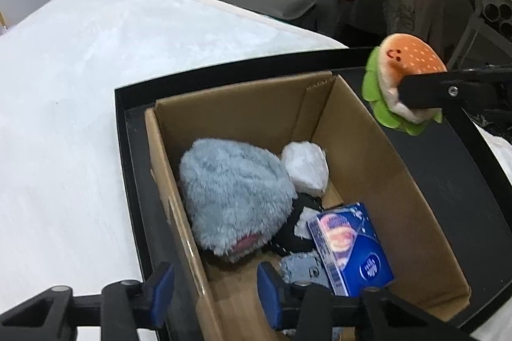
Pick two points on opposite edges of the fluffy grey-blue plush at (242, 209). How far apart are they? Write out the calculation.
Real size ≈ 8.0 cm
Edge pixels: (223, 139), (254, 249)
Size in the image = √((254 - 223)² + (249 - 139)²) = 114 px
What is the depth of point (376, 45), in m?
0.76
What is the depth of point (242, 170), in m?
0.21
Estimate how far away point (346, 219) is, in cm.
22.7
